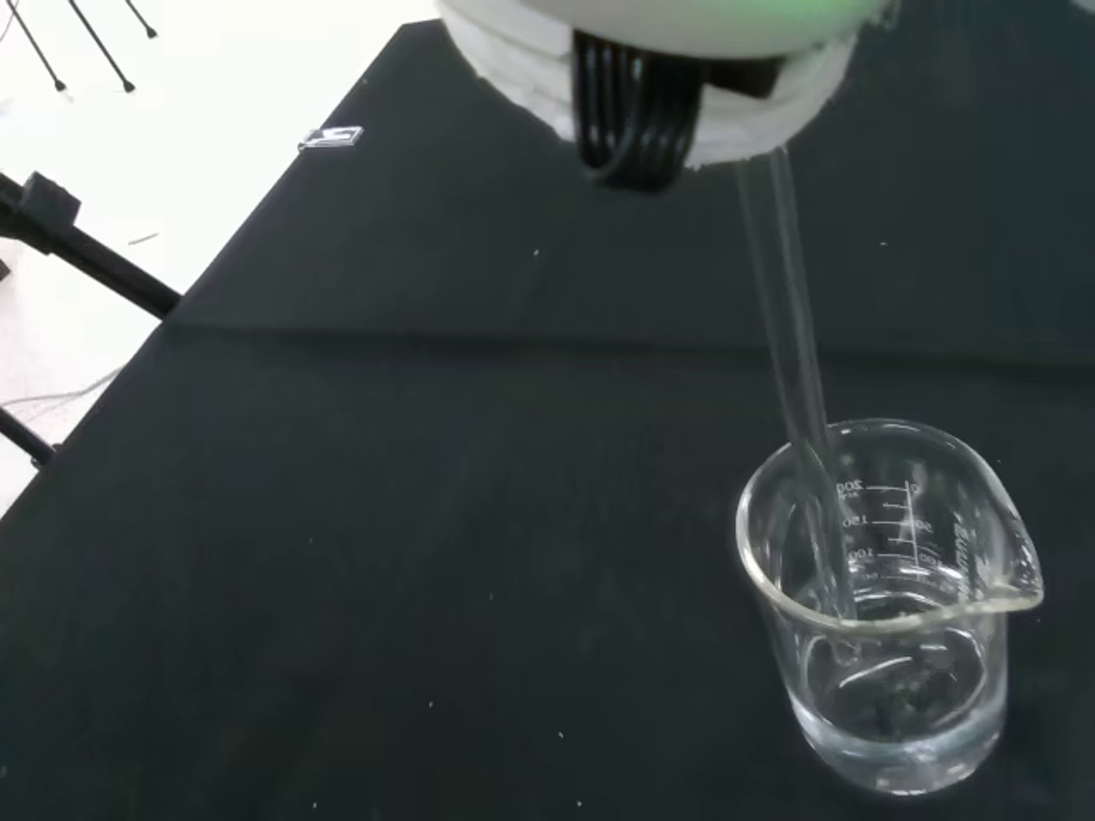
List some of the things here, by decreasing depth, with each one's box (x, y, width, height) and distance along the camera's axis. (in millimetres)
1. black tripod: [0, 173, 180, 294], 597 mm
2. clear glass beaker: [736, 419, 308, 376], 274 mm

